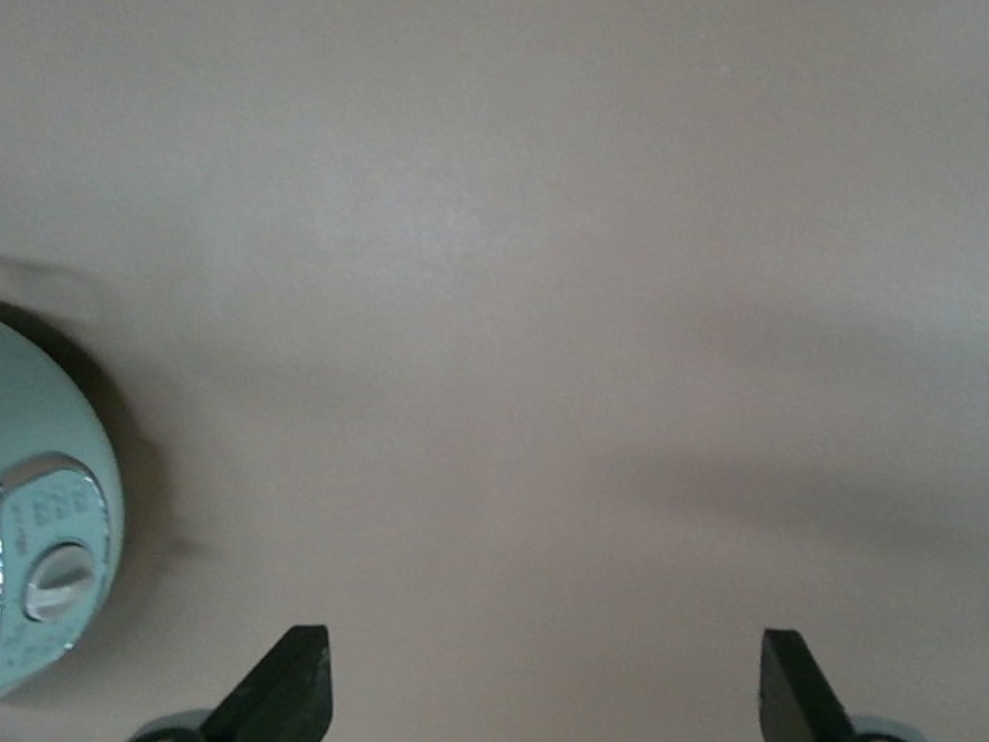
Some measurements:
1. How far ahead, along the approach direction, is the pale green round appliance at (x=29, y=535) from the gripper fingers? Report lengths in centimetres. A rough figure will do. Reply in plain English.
Looking down the gripper's axis, the fingertips are behind the pale green round appliance at (x=29, y=535) by 19 centimetres.
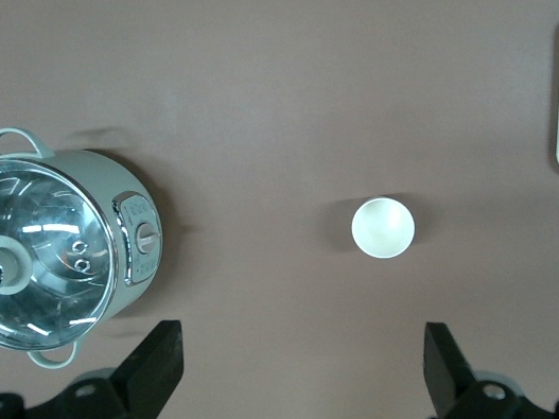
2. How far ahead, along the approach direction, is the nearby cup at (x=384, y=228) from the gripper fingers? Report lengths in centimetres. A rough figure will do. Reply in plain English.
Looking down the gripper's axis, the fingertips are behind the nearby cup at (x=384, y=228) by 41 centimetres.
